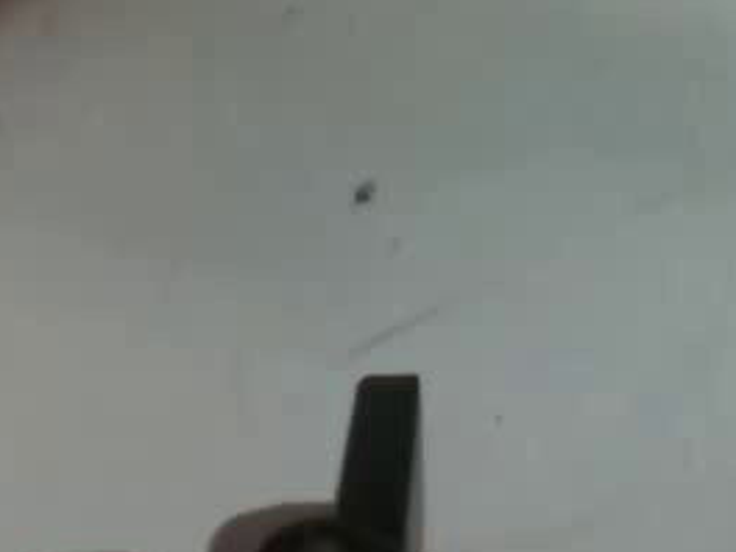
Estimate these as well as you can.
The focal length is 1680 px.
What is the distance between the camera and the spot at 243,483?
~30.5 cm
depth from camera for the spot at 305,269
~30.9 cm
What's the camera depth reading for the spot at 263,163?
~31.2 cm
